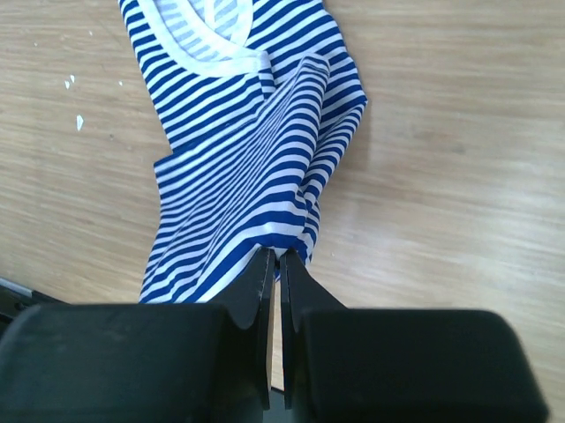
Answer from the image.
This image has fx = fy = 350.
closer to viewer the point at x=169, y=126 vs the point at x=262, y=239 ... The point at x=262, y=239.
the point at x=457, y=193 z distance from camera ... 24.6 cm.
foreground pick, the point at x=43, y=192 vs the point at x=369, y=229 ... The point at x=369, y=229.
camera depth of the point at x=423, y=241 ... 26.0 cm.
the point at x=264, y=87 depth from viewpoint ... 27.1 cm.
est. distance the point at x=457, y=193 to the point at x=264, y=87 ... 16.5 cm.
